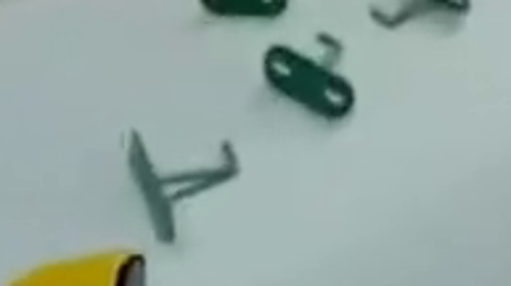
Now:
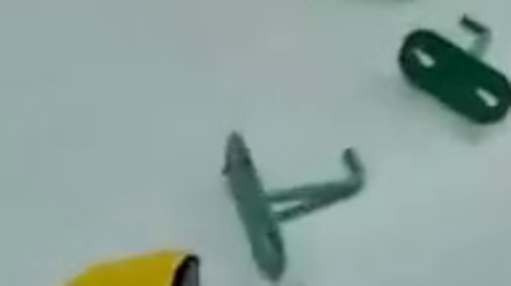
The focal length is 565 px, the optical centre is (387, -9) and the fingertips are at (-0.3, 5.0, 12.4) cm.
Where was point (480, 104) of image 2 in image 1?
[328, 103]
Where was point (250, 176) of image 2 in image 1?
[145, 164]
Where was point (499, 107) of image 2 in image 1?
[343, 104]
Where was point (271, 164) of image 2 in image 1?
[161, 154]
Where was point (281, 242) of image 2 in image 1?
[172, 217]
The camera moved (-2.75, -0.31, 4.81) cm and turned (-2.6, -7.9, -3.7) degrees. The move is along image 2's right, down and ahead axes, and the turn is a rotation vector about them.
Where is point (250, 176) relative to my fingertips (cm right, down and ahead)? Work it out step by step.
Same point in image 1: (145, 164)
Lens distortion: too large to triangulate
Depth by eye ≈ 15.5 cm
Right of the camera ≈ -4.0 cm
Down from the camera ≈ 5.4 cm
Offset = (right, down, depth) - fingertips = (-4.0, 5.4, 15.5) - (-0.3, 5.0, 12.4) = (-3.7, 0.4, 3.1) cm
Is that point where the fingertips would close? no
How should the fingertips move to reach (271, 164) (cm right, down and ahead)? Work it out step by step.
Same point in image 1: (161, 154)
Lens distortion: too large to triangulate
Depth by eye ≈ 17.2 cm
Right of the camera ≈ -3.7 cm
Down from the camera ≈ 5.6 cm
Offset = (right, down, depth) - fingertips = (-3.7, 5.6, 17.2) - (-0.3, 5.0, 12.4) = (-3.4, 0.6, 4.8) cm
Is that point where the fingertips would close? no
